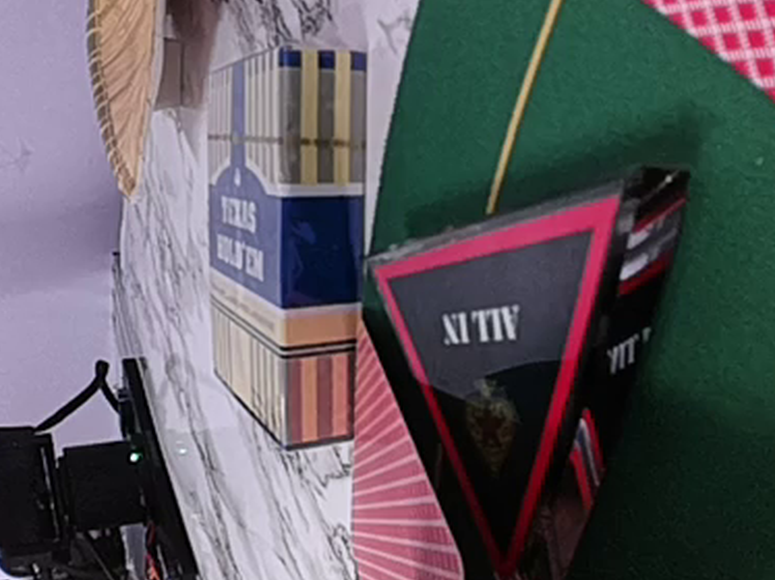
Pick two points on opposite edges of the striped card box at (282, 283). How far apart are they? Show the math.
Real size ≈ 8.6 cm
Endpoints: (279, 440), (287, 48)
Apparent size = √((287 − 279)² + (440 − 48)²) = 392 px
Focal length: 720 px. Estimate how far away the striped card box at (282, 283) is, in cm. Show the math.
Distance = focal length × real size ÷ apparent size = 720 × 8.6 ÷ 392 = 15.8 cm
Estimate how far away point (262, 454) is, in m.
0.243
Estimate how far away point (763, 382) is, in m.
0.070
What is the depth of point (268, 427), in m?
0.165
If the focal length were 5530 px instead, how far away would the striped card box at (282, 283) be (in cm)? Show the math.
Distance = focal length × real size ÷ apparent size = 5530 × 8.6 ÷ 392 = 121.3 cm
